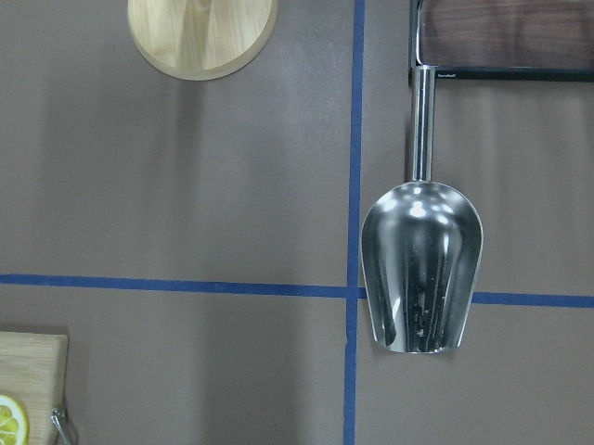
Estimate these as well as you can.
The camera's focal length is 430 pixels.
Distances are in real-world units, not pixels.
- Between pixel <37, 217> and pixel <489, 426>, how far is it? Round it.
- 46 centimeters or so.
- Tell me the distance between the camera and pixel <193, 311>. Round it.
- Approximately 40 centimeters.
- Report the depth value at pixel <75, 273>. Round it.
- It's about 41 centimeters away.
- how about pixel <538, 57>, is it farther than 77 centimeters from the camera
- No.
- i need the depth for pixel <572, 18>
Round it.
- The camera is 39 centimeters from pixel <572, 18>.
